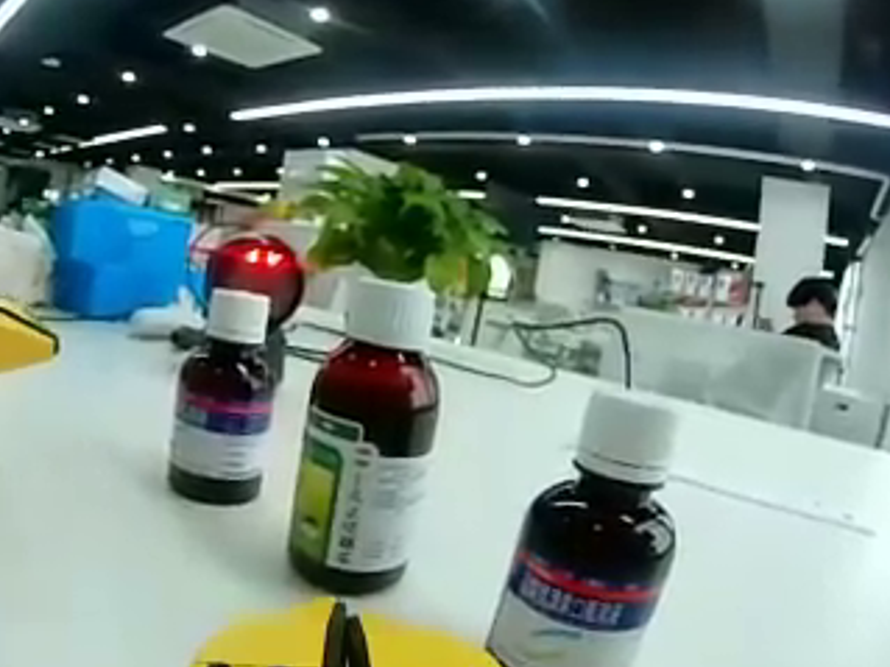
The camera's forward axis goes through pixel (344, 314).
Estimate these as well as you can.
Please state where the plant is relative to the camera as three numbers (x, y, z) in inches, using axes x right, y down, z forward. (2.2, -6.3, 36.4)
